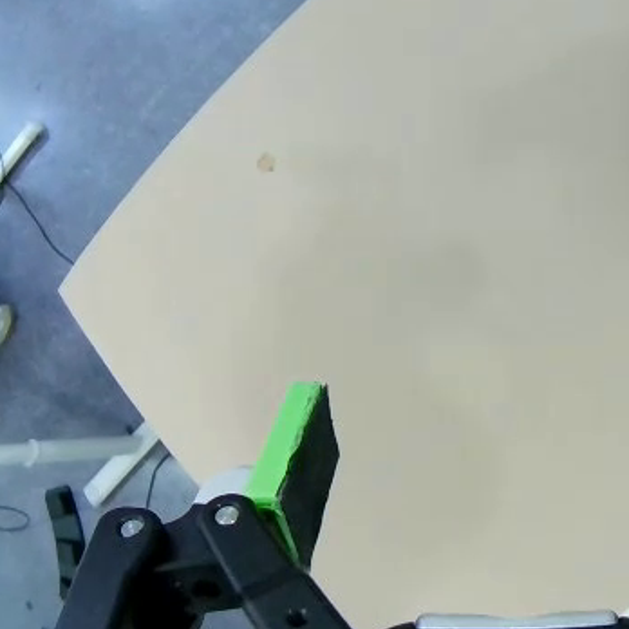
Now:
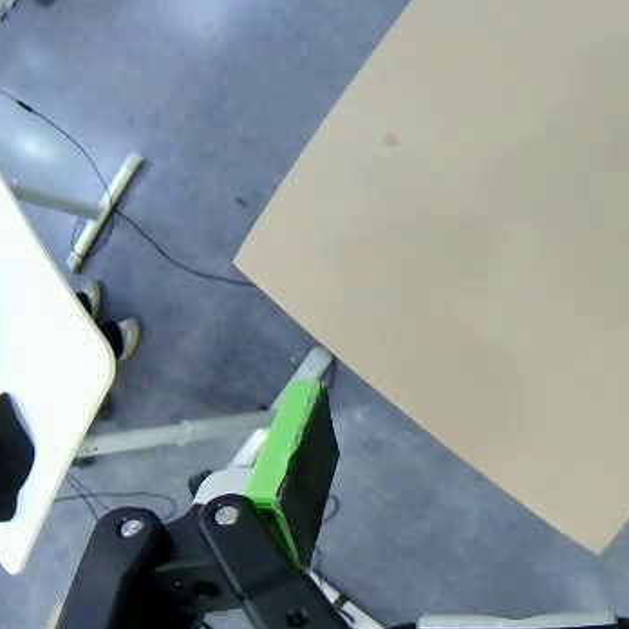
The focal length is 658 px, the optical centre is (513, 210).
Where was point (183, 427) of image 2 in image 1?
[30, 447]
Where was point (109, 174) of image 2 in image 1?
[5, 141]
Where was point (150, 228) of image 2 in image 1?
[38, 208]
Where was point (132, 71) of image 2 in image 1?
[49, 32]
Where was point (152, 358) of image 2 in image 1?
[22, 352]
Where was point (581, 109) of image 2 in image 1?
[526, 160]
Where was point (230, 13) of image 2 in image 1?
out of view
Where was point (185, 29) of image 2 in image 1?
out of view
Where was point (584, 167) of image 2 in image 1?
[519, 242]
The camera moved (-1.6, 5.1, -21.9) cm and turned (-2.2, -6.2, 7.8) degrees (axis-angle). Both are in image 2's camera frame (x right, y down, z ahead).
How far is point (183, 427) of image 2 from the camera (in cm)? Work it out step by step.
Match in image 1: (30, 447)
Lens distortion: too large to triangulate
Depth: about 127.4 cm
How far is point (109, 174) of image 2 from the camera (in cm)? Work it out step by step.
Match in image 1: (5, 141)
Lens distortion: too large to triangulate
Depth: about 204.1 cm
